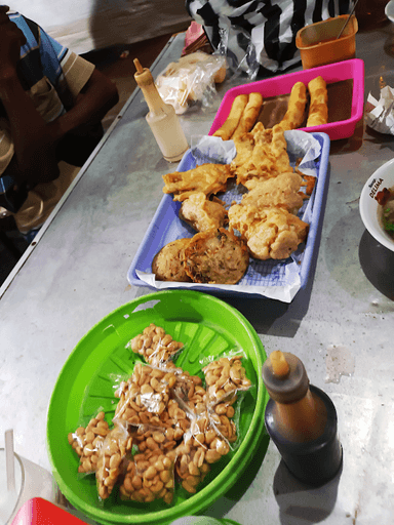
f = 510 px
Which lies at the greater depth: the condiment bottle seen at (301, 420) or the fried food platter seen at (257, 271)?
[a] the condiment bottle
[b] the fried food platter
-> [b]
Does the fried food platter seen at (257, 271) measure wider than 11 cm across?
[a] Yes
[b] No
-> [a]
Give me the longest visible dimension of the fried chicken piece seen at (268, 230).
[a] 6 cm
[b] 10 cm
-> [b]
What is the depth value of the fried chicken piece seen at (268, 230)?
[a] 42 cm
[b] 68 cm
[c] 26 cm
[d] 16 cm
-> [b]
